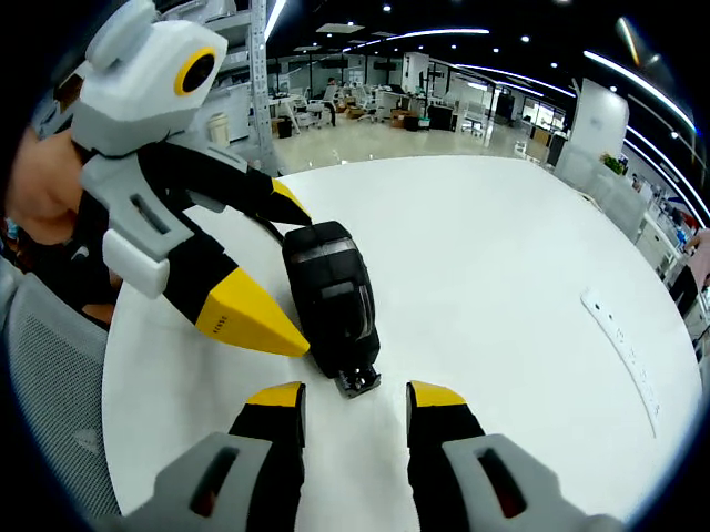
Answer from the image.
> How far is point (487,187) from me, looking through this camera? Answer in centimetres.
39.1
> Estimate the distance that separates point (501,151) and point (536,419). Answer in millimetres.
4989
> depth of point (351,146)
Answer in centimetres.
300.2
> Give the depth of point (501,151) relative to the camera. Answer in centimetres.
352.7
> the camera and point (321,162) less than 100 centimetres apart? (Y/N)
N
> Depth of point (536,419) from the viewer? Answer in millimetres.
120
